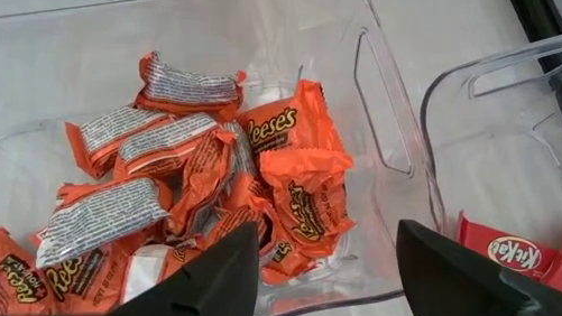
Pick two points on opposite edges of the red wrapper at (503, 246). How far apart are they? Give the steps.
Physical size ≈ 6.2 cm
Edges: (458, 228), (549, 266)
Apparent size = √((549 - 458)² + (266 - 228)²) = 99 px
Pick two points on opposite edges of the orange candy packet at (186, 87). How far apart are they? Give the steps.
Physical size ≈ 6.3 cm
Edges: (142, 78), (242, 99)
Apparent size = √((242 - 142)² + (99 - 78)²) = 102 px
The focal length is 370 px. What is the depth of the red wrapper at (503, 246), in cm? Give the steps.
Depth = focal length × physical size / apparent size = 370 × 6.2 / 99 = 23.2 cm
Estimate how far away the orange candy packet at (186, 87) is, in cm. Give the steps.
Depth = focal length × physical size / apparent size = 370 × 6.3 / 102 = 22.9 cm
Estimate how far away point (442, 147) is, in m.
0.269
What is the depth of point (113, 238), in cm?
18.0
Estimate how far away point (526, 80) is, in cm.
29.1
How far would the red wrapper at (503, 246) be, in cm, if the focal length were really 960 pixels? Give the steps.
Depth = focal length × physical size / apparent size = 960 × 6.2 / 99 = 60.1 cm
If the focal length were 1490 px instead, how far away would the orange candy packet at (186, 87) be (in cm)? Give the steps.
Depth = focal length × physical size / apparent size = 1490 × 6.3 / 102 = 92.0 cm
